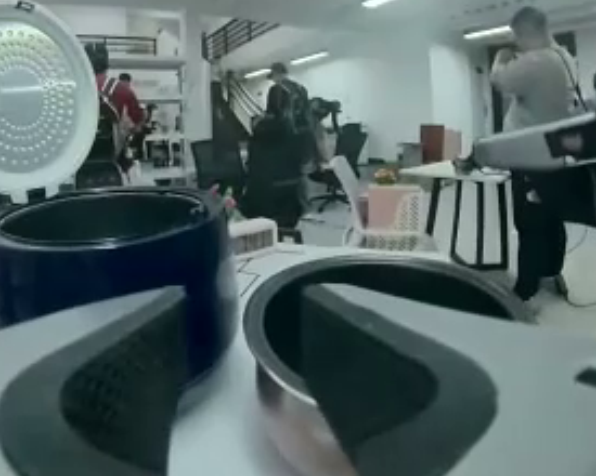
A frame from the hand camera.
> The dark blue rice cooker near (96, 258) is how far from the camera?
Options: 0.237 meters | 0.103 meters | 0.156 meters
0.237 meters
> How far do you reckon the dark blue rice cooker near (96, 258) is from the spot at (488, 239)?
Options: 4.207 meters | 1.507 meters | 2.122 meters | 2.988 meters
2.988 meters
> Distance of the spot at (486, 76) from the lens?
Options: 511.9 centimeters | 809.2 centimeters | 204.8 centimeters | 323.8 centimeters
511.9 centimeters
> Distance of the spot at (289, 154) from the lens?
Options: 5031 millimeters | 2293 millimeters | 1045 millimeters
2293 millimeters
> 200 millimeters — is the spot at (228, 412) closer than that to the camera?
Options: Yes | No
No
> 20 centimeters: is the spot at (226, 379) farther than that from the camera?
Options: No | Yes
Yes
